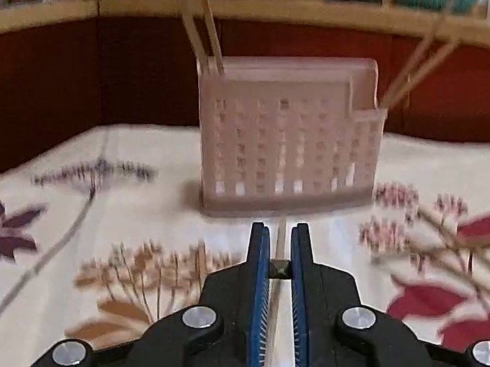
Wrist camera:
Operator: In this image, is the pink perforated utensil basket @ (289,129) narrower than 310 mm?
Robot: yes
Operator: Depth estimate for the stick @ (383,105), please. I need it in millimeters.
Robot: Measured from the camera, the stick @ (383,105) is 411 mm away.
